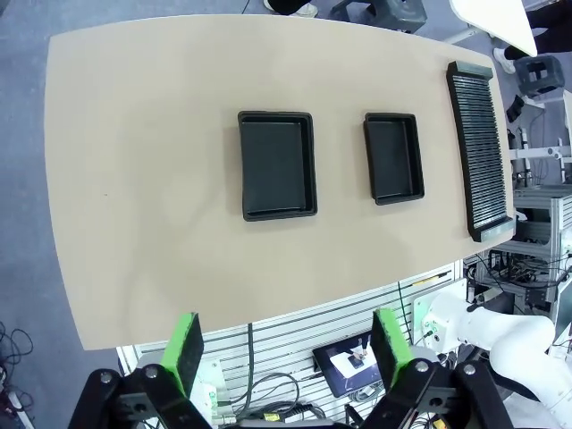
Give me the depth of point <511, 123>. 219.7 cm
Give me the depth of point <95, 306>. 48.8 cm
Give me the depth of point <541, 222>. 177.8 cm
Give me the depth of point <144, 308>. 52.0 cm
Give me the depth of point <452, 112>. 73.2 cm
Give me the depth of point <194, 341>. 13.0 cm
